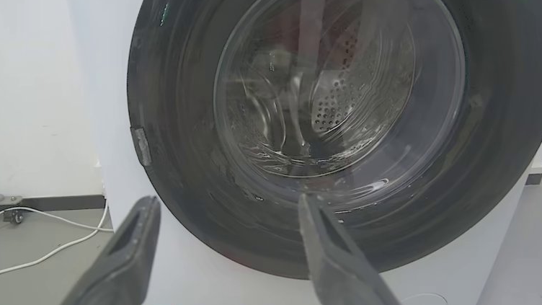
front-most of pixel (5, 86), pixel (201, 298)	pixel (201, 298)
distance camera to pixel (14, 252) (cm)	90.6
pixel (339, 122)-pixel (18, 180) closer to camera	pixel (339, 122)
sensor-to-pixel (171, 105) distance (cm)	40.7
pixel (336, 34) depth from viewpoint (cm)	46.1
pixel (14, 252) / pixel (336, 34) distance (cm)	101.3
